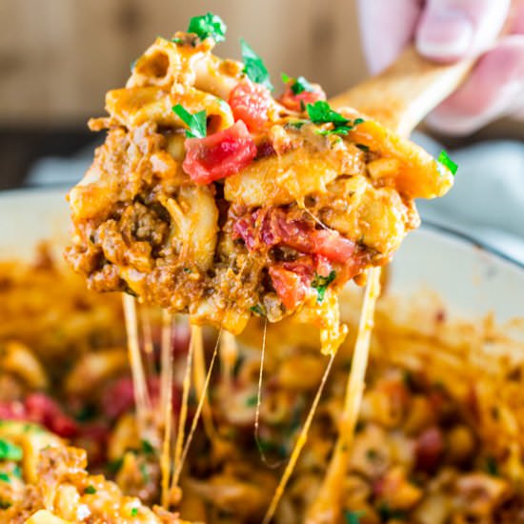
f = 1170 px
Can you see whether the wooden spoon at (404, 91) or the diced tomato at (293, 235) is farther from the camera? The wooden spoon.
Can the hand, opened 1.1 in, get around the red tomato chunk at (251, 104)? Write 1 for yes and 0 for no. 1
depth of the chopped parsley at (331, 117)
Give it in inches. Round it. Approx. 12 in.
